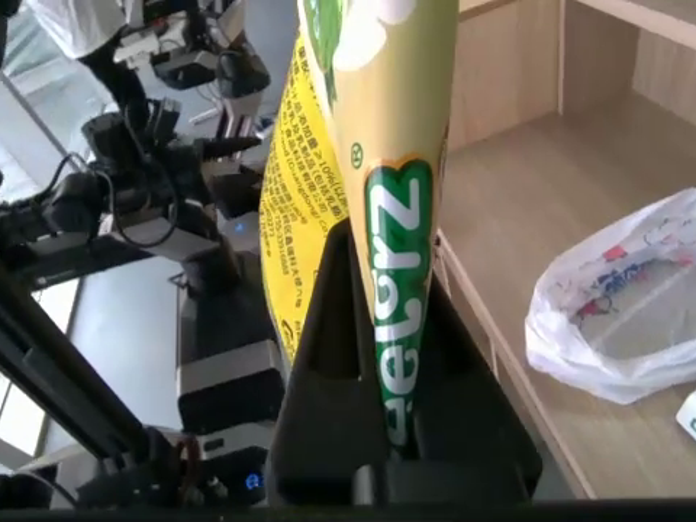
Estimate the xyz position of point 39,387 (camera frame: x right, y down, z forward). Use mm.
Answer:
(-260, 107, 388)

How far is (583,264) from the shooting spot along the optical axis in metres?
0.645

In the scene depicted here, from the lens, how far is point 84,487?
506 mm

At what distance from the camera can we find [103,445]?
467 millimetres

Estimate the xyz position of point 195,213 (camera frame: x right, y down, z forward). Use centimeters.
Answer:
(-22.6, -7.0, 69.4)

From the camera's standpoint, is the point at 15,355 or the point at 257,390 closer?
the point at 15,355

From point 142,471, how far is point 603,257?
62.5 cm

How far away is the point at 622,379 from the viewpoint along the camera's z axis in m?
0.534

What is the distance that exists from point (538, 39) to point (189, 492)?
0.896m

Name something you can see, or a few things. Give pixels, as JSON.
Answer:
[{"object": "bag", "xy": [654, 296]}]

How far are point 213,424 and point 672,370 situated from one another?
1.918ft

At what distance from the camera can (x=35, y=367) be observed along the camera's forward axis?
0.371 meters

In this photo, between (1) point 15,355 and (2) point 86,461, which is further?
(2) point 86,461

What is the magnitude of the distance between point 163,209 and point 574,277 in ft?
1.880

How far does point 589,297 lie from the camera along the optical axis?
652 millimetres

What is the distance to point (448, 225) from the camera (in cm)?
81.3

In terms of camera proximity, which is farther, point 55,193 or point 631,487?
point 55,193

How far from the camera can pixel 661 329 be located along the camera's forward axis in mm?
615
